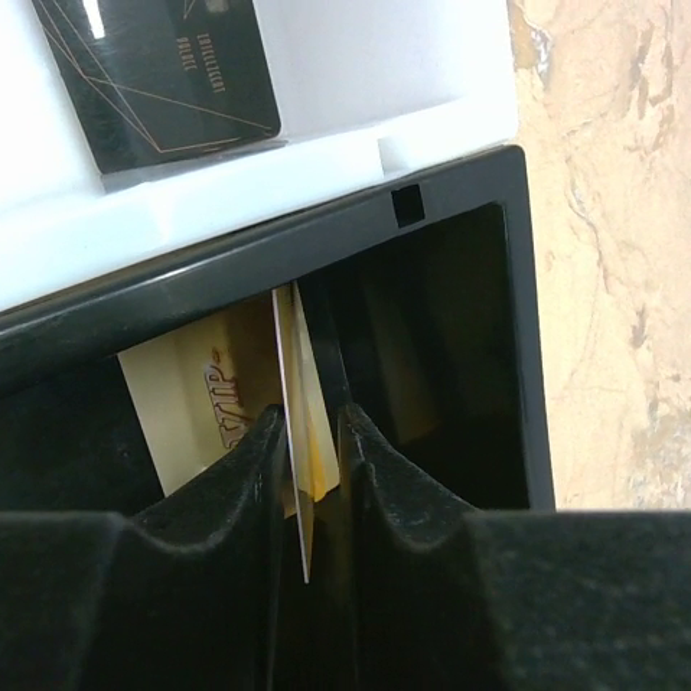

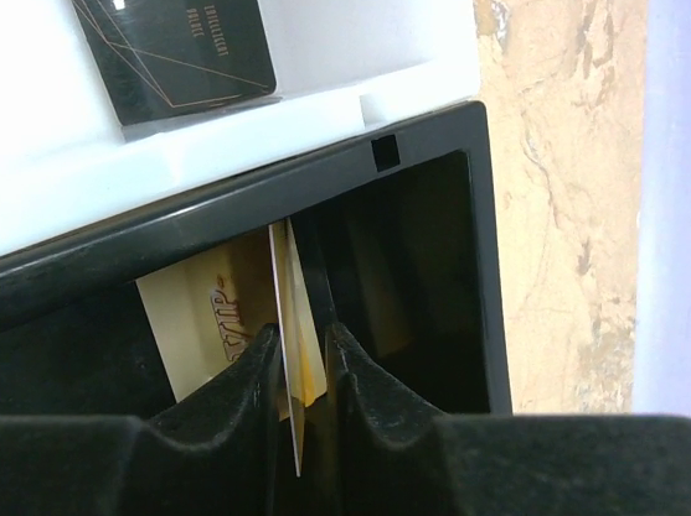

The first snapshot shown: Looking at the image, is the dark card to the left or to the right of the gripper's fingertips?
Left.
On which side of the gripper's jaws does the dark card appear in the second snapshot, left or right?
Left.
